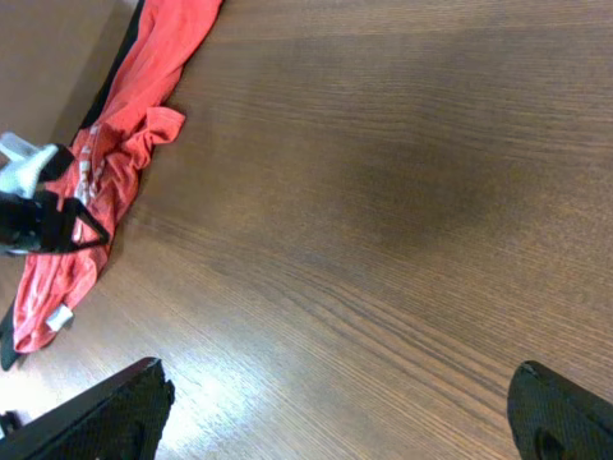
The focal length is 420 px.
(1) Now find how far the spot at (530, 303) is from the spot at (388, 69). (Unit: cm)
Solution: ~24.1 centimeters
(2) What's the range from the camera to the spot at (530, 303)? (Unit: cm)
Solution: ~24.5 centimeters
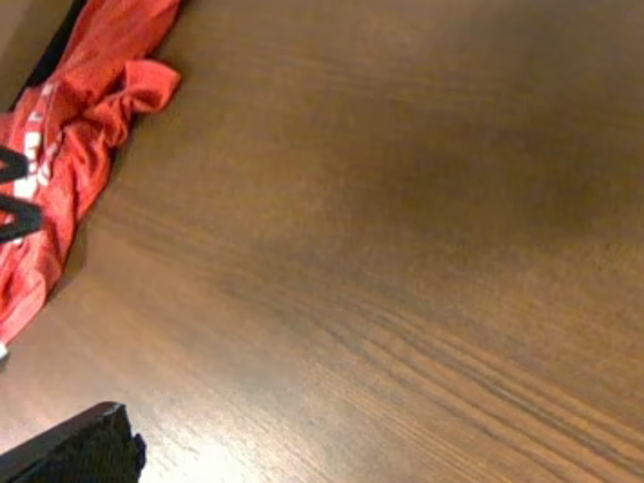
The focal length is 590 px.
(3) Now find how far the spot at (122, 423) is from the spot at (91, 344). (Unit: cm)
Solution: ~46.5 centimeters
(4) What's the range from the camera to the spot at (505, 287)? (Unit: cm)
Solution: ~31.1 centimeters
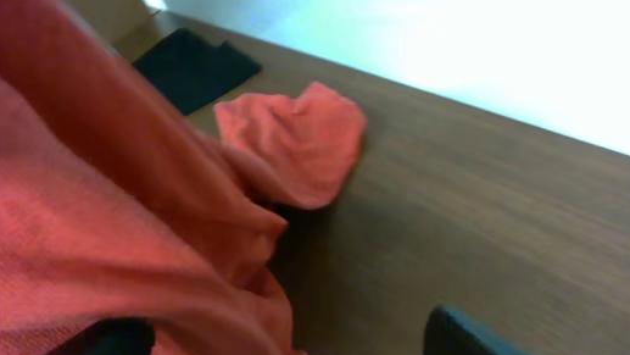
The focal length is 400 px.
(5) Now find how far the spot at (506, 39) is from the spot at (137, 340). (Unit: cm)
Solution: ~40.4 centimeters
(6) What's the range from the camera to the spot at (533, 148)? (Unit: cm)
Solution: ~40.5 centimeters
